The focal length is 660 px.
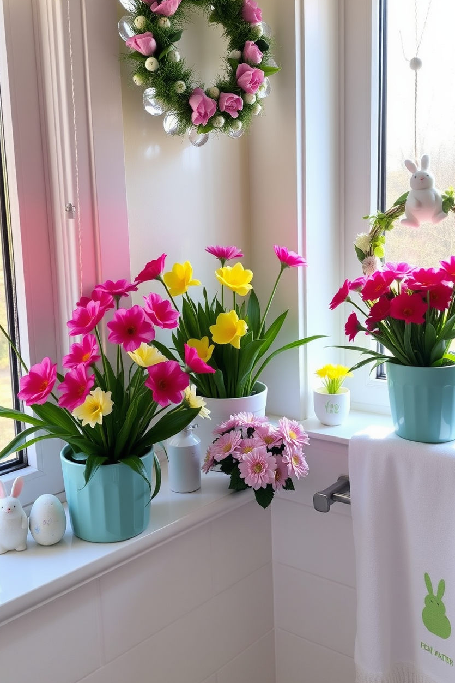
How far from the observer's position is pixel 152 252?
4.32 feet

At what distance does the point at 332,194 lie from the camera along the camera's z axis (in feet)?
4.98

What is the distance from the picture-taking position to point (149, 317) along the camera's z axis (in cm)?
103

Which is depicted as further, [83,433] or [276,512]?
[276,512]

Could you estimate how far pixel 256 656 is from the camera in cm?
150

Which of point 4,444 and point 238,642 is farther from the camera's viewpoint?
point 238,642

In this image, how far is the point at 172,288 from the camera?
120cm

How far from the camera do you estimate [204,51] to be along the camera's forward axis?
1.34 meters

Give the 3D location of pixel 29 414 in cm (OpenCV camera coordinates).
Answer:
(-36, 13, 121)

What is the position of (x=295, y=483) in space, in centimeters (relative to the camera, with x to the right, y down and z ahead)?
(15, 31, 148)

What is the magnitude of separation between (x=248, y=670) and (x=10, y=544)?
70 centimetres

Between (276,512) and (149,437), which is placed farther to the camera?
(276,512)

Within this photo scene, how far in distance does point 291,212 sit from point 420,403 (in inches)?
20.0

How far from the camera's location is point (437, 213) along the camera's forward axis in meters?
1.21

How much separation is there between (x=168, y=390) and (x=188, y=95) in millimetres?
570

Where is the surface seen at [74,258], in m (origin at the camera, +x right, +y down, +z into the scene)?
(-0.27, -0.15, 1.16)

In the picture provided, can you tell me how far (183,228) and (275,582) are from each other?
83 centimetres

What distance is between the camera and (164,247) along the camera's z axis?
1.34 m

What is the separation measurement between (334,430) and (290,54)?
31.3 inches

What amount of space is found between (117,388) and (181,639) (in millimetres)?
533

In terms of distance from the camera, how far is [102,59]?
1.15m
